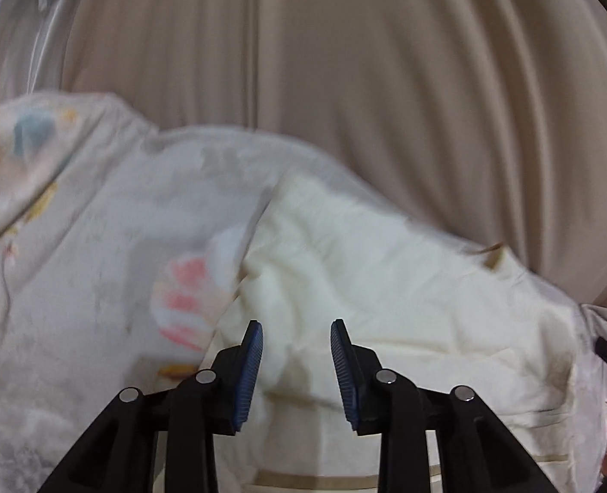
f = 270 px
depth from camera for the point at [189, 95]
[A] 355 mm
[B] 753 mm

A

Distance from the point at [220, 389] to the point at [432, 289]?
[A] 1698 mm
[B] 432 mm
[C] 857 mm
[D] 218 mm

D

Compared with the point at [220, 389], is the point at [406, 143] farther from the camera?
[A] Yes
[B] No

A

